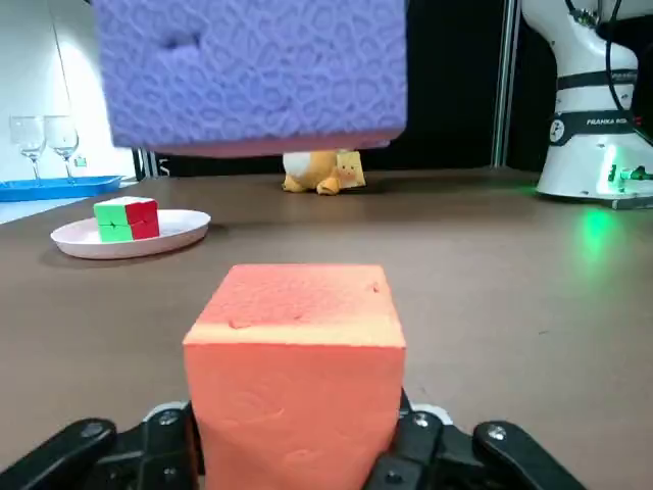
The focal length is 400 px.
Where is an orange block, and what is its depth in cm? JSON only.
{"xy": [296, 358], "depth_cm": 10.8}
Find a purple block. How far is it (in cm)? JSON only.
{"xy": [251, 70], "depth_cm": 7.8}
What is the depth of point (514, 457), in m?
0.089
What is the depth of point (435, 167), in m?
1.350
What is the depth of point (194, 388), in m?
0.111
